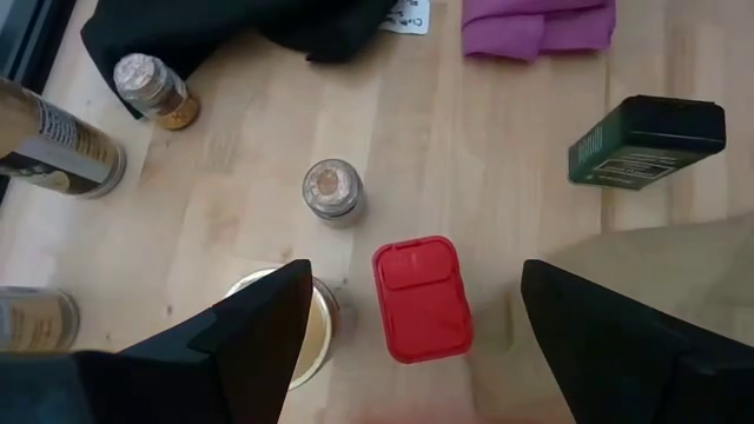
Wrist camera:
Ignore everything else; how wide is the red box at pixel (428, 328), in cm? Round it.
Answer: ~5cm
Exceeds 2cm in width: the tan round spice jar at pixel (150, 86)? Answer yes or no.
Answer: Yes
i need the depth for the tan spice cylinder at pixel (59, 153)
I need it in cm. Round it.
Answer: ~26cm
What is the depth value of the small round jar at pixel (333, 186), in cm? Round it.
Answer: ~25cm
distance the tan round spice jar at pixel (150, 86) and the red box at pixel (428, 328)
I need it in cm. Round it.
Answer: ~26cm
